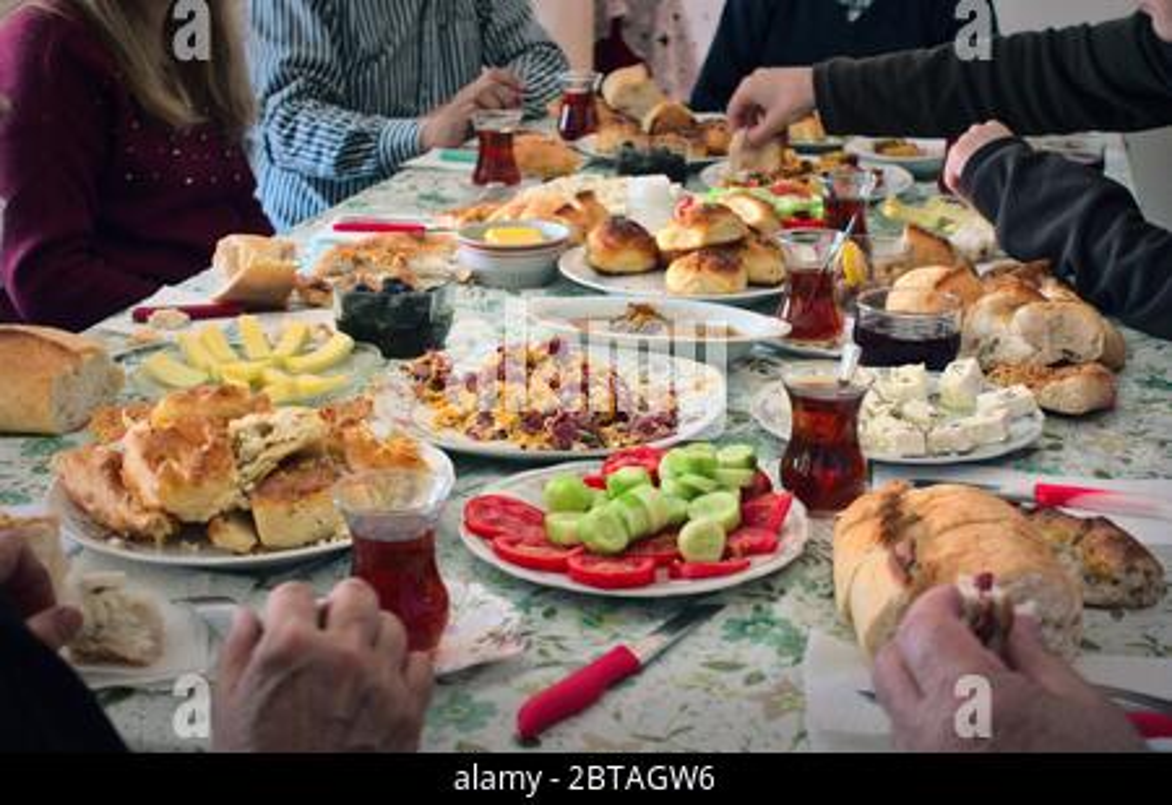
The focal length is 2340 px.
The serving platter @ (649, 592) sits 131 centimetres from the camera.
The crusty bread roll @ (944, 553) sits 125 centimetres from the camera.
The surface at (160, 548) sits 137 centimetres from the camera.
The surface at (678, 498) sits 139 centimetres from the camera.
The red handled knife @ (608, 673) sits 123 centimetres from the camera.
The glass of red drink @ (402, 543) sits 127 centimetres from the camera.
